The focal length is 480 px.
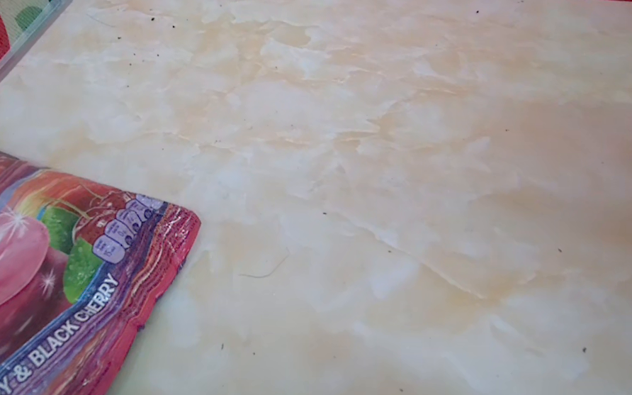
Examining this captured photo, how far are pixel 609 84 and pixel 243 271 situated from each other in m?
0.245

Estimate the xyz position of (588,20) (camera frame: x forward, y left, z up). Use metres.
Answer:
(0.365, -0.175, 0.111)

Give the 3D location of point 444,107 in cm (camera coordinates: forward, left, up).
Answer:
(28.5, -6.7, 4.7)

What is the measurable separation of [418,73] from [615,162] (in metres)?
0.105

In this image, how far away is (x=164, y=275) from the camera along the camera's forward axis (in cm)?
17.9

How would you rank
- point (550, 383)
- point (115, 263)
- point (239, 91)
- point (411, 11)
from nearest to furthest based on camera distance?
point (115, 263) < point (550, 383) < point (239, 91) < point (411, 11)

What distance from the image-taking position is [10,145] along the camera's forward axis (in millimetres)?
229

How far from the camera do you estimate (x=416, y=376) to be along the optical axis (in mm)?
176

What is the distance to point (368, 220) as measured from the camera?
221 millimetres

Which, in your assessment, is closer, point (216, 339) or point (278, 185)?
point (216, 339)

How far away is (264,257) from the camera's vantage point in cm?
20.2

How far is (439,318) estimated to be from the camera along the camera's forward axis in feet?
0.635

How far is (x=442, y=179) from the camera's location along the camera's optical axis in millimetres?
246

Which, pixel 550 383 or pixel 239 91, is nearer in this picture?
pixel 550 383

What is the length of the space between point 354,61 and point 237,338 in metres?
0.193

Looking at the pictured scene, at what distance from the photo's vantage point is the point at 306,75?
295 mm

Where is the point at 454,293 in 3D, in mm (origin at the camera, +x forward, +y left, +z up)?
(202, -50, -35)

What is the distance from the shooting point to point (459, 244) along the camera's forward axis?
22.0 cm

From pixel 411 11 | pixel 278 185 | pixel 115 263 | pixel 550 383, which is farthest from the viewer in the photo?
pixel 411 11

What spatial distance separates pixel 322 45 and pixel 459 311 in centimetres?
18.8

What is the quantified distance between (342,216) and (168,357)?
0.095 metres

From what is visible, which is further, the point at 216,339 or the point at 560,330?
the point at 560,330

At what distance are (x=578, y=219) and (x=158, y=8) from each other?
285 millimetres
